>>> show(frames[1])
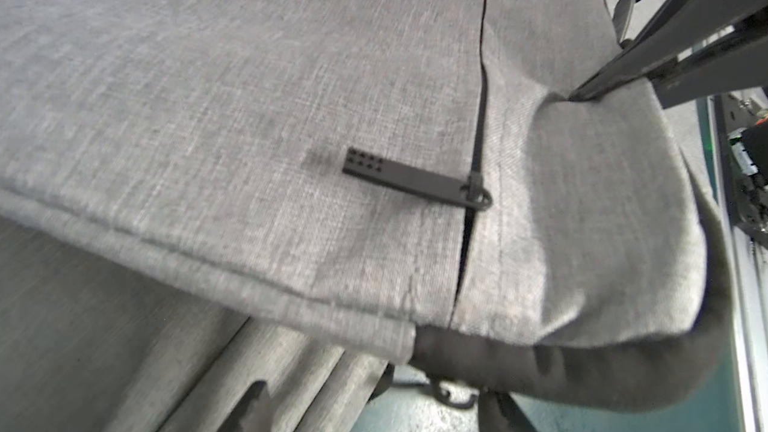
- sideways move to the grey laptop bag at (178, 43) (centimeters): 5.6 left
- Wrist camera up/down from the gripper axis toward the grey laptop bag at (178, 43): up
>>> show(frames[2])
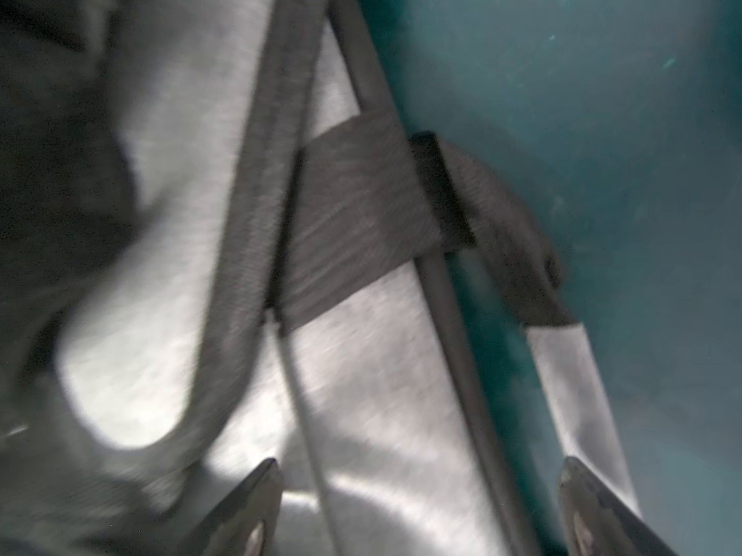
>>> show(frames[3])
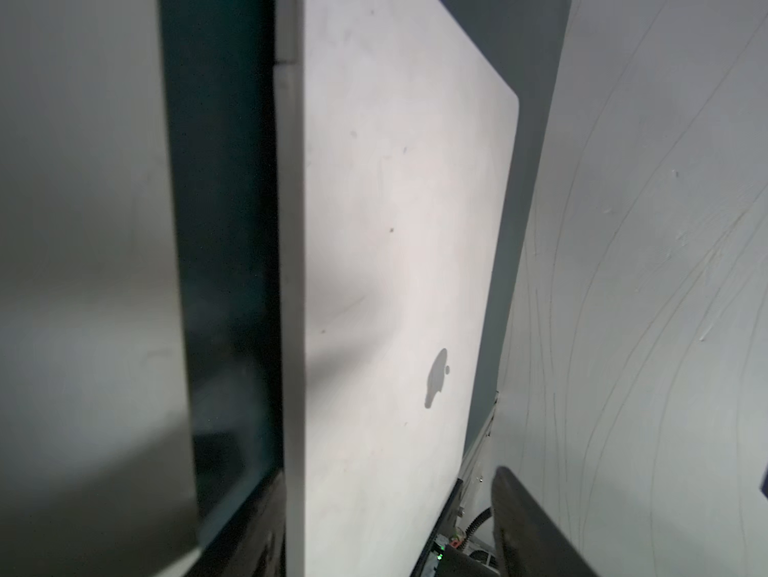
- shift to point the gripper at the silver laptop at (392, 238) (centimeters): 0.1 right / 5.3 up
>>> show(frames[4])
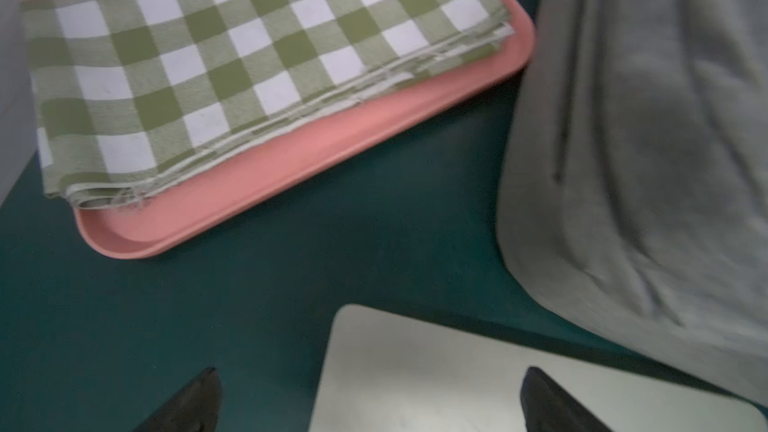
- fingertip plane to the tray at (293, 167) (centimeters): 11.8
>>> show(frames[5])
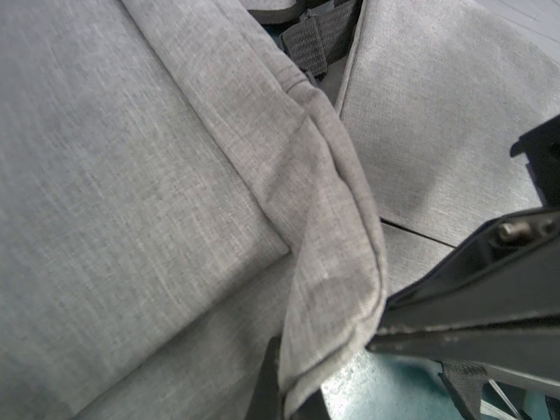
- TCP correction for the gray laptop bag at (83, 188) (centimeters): 6.9 left / 5.6 up
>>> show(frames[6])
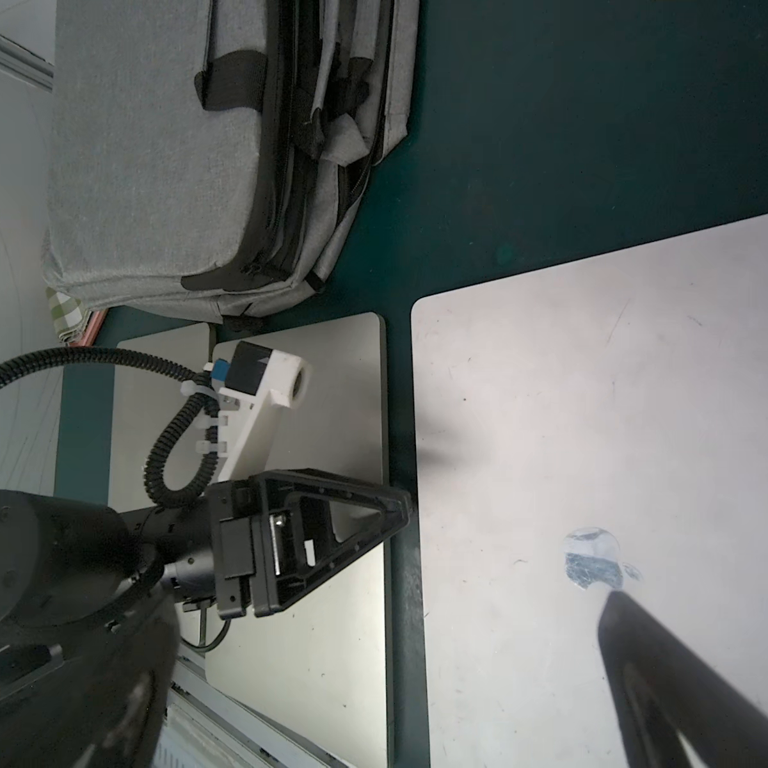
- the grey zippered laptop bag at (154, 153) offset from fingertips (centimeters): 18.9 left / 8.3 up / 33.9 forward
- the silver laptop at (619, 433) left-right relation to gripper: right
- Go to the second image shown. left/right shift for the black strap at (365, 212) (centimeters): 1.1 left
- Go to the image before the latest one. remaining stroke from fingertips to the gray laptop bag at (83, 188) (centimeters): 1.9
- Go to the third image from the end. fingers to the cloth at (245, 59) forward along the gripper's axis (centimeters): 16.5
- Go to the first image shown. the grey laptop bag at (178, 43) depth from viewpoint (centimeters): 11.3
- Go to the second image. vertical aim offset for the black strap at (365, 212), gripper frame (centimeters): 6.7 up
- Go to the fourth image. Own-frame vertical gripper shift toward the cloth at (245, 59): up
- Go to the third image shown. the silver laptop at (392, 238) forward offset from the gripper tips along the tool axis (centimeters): 4.9
